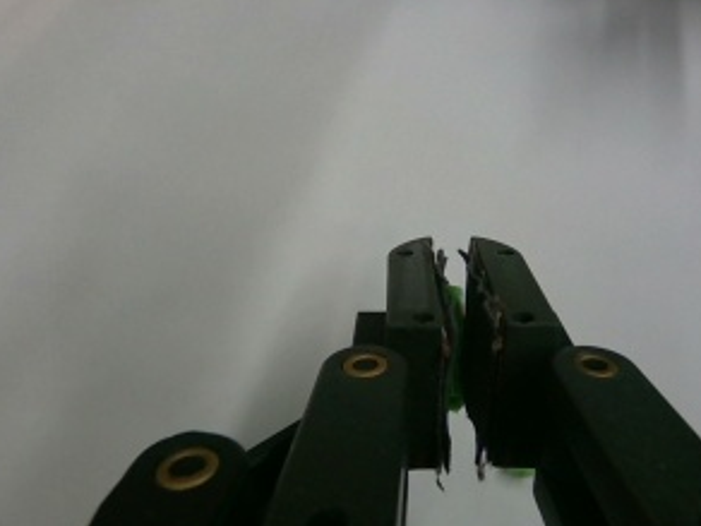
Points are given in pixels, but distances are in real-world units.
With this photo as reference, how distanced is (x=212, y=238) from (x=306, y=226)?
0.088 ft

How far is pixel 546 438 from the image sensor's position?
0.248ft

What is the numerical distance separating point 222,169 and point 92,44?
67 mm

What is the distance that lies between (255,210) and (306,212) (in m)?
0.01

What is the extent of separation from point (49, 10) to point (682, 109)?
0.25m

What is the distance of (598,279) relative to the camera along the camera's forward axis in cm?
16.3

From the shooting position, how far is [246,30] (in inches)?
7.74

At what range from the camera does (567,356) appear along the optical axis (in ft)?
0.23

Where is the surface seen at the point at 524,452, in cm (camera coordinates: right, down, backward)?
(2.7, 3.0, -7.9)

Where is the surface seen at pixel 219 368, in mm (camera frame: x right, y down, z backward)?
(-32, 26, -134)

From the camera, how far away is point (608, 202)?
180mm

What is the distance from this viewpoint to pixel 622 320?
0.16 meters

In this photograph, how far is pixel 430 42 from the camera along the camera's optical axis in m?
0.21

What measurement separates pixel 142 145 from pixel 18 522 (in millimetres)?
103

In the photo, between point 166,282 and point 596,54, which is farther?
point 596,54

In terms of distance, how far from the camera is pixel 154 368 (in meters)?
0.13

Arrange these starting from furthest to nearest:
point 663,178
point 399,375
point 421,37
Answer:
point 421,37 > point 663,178 > point 399,375

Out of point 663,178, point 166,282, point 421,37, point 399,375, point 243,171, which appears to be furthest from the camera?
point 421,37

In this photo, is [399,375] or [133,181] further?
[133,181]

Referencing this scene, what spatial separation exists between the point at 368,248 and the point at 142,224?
6.4 centimetres

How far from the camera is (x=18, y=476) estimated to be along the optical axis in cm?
11.7

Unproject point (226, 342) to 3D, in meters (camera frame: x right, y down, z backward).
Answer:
(-0.031, 0.020, -0.137)

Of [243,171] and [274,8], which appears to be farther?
[274,8]
